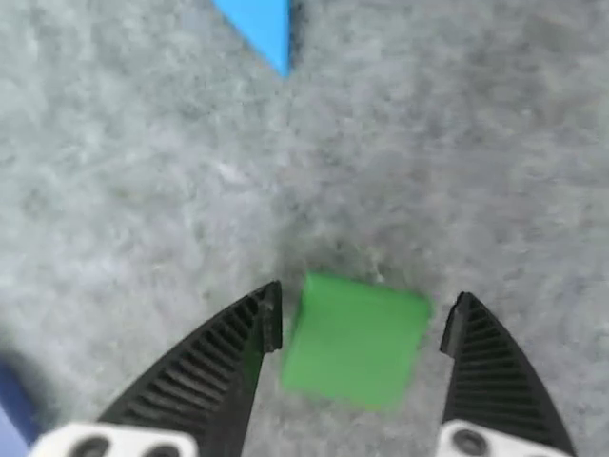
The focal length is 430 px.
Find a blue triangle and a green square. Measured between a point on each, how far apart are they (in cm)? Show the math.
Blue triangle: at (261, 19), depth ≈ 9.6 cm
Green square: at (358, 332), depth ≈ 11.8 cm
Gap in the image plane ≈ 7.9 cm
Depth gap = 11.8 − 9.6 = 2.2 cm
Straight-line distance = √(gap in the image plane² + depth gap²) = √(7.9² + 2.2²) = 8.2 cm
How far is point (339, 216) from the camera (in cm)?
11.7
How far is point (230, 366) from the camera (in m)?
0.093
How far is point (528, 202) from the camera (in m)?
0.117
